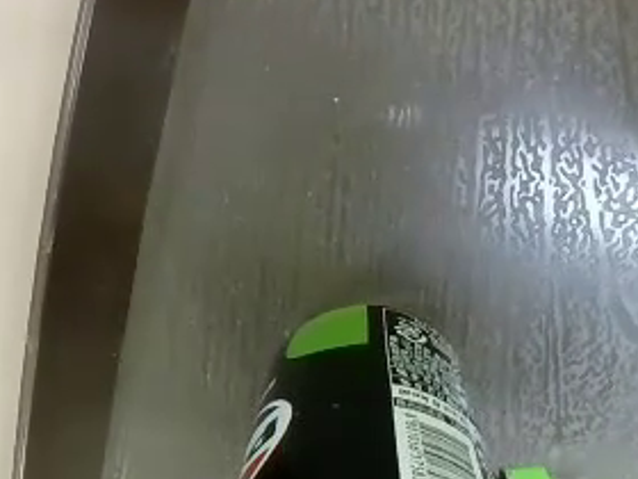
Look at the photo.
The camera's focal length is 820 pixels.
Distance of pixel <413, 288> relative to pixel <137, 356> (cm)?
7.6 centimeters
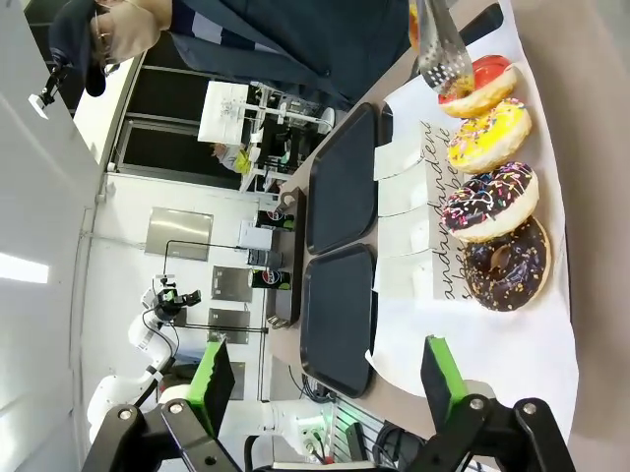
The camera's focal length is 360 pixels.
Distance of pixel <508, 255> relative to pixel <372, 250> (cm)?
32.3 centimeters
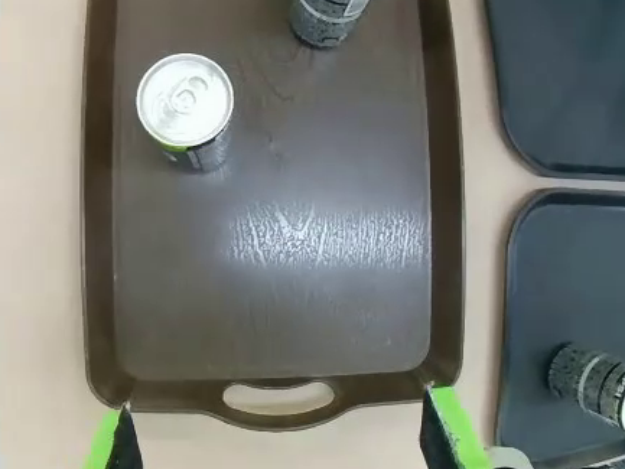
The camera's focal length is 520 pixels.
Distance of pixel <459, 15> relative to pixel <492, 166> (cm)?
13.6 centimeters
